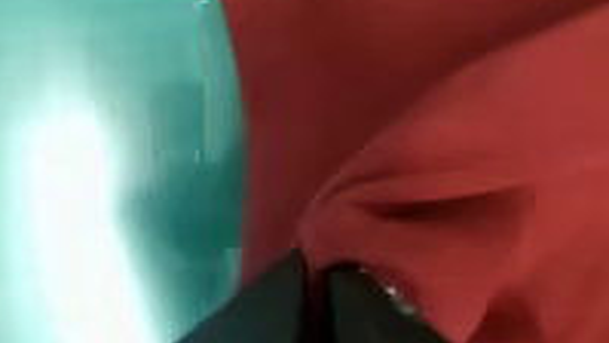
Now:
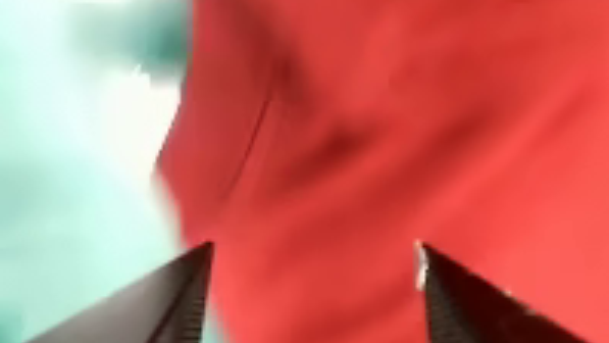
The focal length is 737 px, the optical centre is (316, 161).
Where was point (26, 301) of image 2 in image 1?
out of view
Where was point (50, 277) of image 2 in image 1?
out of view
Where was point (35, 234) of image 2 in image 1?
out of view
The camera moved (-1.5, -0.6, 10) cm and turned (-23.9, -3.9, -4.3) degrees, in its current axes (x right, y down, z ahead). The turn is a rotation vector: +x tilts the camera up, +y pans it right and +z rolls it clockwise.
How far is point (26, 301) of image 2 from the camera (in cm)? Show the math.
In image 1: out of view, so can't triangulate
Depth by eye ≈ 26.4 cm
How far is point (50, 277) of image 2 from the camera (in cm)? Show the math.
In image 1: out of view, so can't triangulate
Depth by eye ≈ 26.1 cm
